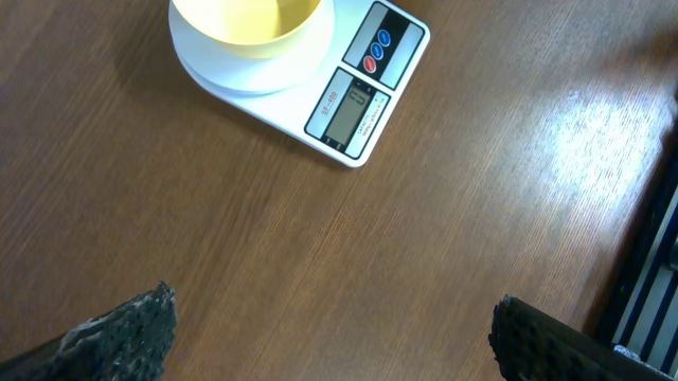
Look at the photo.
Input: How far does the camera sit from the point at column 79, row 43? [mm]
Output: ~329 millimetres
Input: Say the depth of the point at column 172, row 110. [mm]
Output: ~323 millimetres
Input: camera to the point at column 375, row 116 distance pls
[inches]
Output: ~12.2 inches
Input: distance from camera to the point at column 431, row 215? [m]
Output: ~0.318 metres
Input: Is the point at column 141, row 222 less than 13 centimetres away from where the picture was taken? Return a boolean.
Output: false
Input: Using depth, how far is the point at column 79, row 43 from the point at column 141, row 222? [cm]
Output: ~18.6 centimetres
